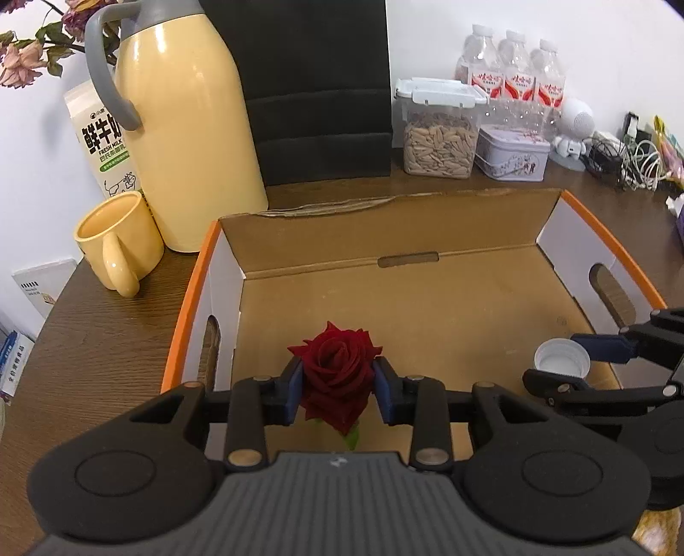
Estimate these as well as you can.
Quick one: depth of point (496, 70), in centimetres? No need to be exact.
About 37 cm.

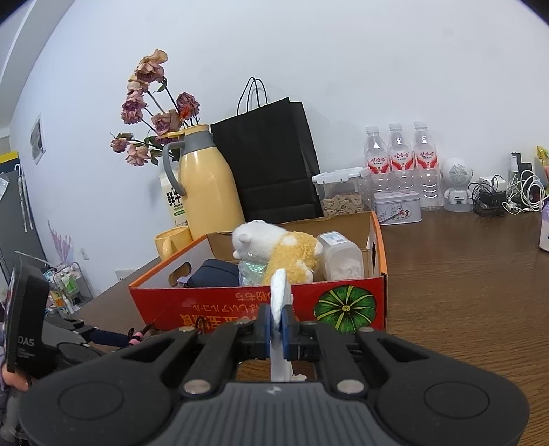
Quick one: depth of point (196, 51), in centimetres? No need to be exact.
About 73 cm.

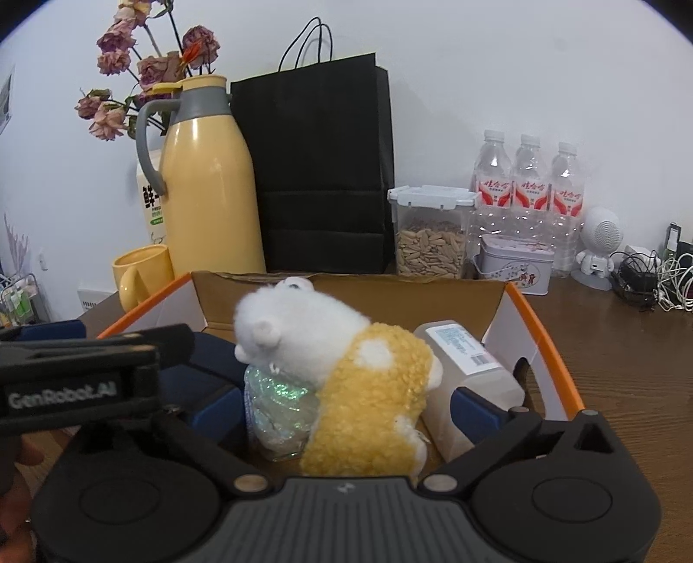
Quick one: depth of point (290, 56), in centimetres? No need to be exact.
About 44 cm.

